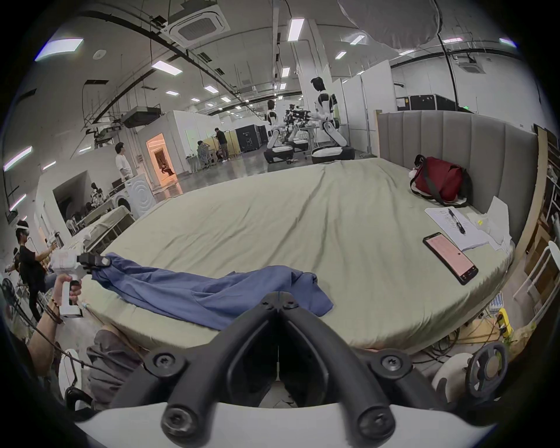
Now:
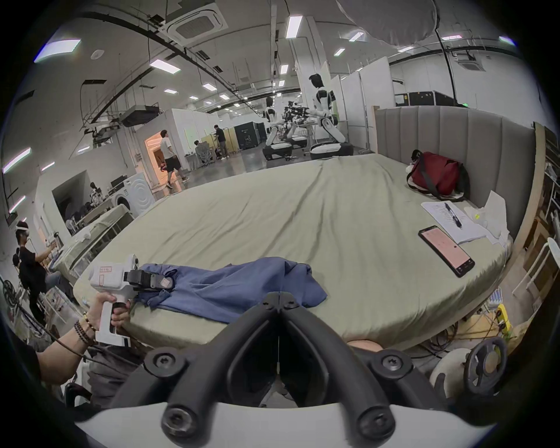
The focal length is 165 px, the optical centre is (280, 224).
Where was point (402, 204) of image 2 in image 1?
[405, 210]
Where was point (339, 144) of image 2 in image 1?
[340, 148]
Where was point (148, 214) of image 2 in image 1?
[148, 217]
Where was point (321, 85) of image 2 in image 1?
[323, 88]
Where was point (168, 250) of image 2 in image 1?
[169, 255]
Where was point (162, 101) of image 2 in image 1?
[164, 103]
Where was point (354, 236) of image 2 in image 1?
[359, 243]
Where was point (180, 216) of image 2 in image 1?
[182, 219]
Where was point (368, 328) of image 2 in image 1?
[374, 337]
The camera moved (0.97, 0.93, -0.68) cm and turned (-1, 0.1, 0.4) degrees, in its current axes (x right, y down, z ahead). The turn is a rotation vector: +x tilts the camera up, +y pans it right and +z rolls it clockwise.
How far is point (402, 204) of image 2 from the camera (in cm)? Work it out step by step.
In image 1: (405, 210)
Lens distortion: too large to triangulate
Depth by eye ≈ 43.9 cm
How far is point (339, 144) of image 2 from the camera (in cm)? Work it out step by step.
In image 1: (340, 148)
Lens distortion: too large to triangulate
Depth by eye ≈ 230.3 cm
